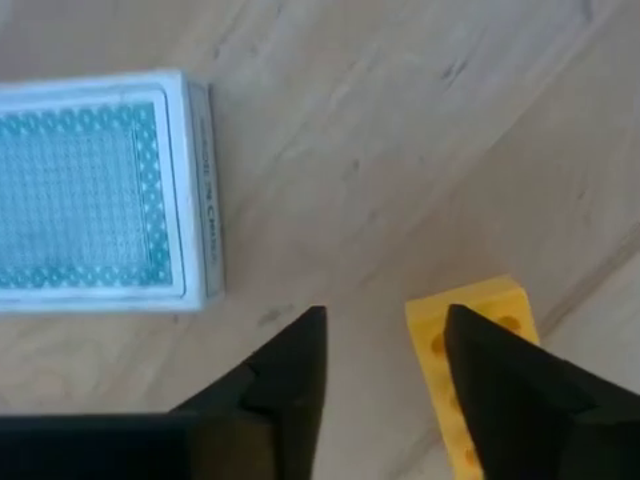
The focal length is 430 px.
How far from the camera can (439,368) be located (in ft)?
0.382

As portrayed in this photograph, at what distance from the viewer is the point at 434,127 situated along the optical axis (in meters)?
0.126

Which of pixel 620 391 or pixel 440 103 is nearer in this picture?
pixel 620 391

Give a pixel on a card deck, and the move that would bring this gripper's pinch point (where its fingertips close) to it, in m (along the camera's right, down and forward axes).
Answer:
(60, 191), offset (-0.092, -0.035, 0.022)

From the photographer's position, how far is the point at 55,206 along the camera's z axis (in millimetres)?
131

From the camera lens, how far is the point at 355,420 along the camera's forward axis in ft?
0.472

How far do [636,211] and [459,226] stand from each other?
50 mm

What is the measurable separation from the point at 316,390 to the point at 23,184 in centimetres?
10.9

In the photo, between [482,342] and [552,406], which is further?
[482,342]

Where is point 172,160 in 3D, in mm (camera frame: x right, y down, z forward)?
(-41, -22, 123)

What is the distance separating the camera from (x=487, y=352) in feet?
0.255

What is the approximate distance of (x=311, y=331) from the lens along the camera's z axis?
0.089m

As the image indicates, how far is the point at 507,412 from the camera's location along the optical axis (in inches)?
2.81

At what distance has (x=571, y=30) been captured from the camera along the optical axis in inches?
4.52

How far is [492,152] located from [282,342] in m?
0.083

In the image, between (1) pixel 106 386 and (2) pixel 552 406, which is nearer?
(2) pixel 552 406

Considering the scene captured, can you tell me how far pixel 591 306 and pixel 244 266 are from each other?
0.355ft

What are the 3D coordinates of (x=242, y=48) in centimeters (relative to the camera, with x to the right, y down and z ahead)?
(-2.4, -5.8, 13.3)
